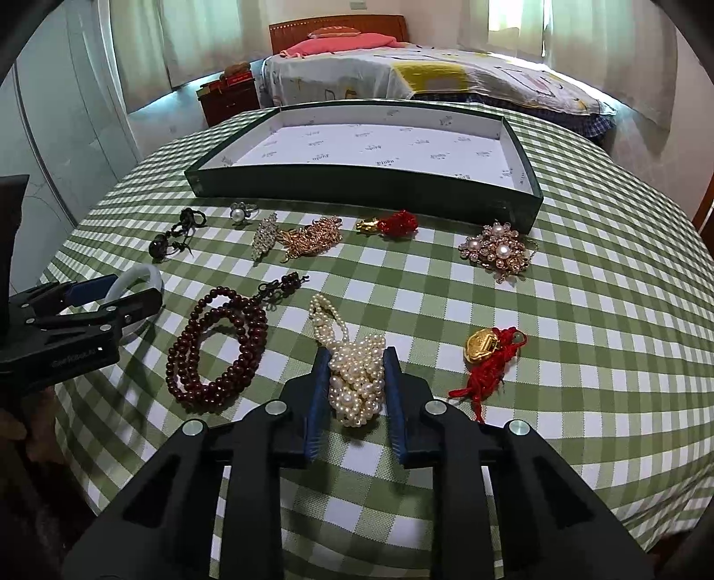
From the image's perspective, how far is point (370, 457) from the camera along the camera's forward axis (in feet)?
0.332

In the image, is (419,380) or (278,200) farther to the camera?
(278,200)

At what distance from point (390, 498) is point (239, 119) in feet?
2.106

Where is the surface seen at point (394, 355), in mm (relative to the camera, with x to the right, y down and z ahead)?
(15, 29, 112)

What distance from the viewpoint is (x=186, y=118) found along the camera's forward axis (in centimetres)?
175.2

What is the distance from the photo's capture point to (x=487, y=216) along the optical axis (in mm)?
178

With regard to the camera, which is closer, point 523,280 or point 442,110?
point 523,280

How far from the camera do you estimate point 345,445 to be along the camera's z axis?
10.5 centimetres

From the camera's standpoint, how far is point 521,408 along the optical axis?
10.6 cm

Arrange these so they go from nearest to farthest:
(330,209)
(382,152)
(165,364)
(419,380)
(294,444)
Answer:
(294,444)
(419,380)
(165,364)
(330,209)
(382,152)

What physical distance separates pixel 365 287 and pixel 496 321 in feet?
0.256

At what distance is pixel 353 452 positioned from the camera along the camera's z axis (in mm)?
104

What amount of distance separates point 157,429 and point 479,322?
19.2 cm

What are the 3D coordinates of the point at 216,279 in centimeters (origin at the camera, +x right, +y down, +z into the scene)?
(-9.9, -0.6, 17.7)

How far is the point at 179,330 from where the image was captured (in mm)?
151

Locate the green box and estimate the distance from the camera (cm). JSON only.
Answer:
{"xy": [357, 188], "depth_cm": 19.8}

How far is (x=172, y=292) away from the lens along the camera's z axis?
17.4cm

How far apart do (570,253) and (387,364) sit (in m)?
0.173

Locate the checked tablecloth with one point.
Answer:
(603,290)
